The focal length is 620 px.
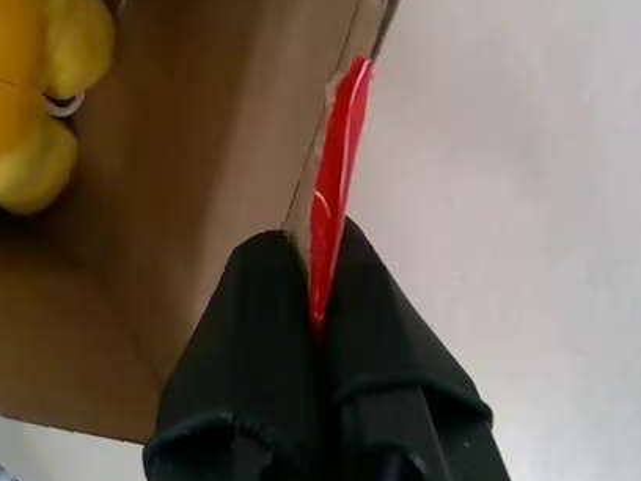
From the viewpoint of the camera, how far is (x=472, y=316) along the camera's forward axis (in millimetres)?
185

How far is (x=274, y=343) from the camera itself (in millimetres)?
64

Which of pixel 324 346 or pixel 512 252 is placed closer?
pixel 324 346

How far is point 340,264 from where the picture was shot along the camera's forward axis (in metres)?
0.07

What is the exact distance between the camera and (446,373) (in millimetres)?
64

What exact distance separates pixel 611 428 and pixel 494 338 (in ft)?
0.12

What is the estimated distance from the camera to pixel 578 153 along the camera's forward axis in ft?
0.56

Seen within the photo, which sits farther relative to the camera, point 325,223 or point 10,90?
point 10,90

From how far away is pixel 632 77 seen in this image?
0.16 m

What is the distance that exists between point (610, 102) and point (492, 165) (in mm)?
34

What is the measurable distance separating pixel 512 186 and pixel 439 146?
0.02 meters

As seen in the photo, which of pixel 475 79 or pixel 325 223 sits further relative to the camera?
pixel 475 79

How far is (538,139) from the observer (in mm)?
174

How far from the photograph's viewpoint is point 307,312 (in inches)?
2.77

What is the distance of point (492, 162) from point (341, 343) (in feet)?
0.42

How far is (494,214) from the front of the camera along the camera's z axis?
18.1 cm

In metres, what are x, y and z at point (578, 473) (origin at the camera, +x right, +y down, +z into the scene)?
(0.070, 0.063, 0.178)

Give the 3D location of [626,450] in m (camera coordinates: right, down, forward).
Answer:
(0.080, 0.055, 0.173)

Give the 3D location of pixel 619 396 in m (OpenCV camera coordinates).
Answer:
(0.078, 0.041, 0.172)

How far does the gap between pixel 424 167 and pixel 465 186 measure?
1.3cm
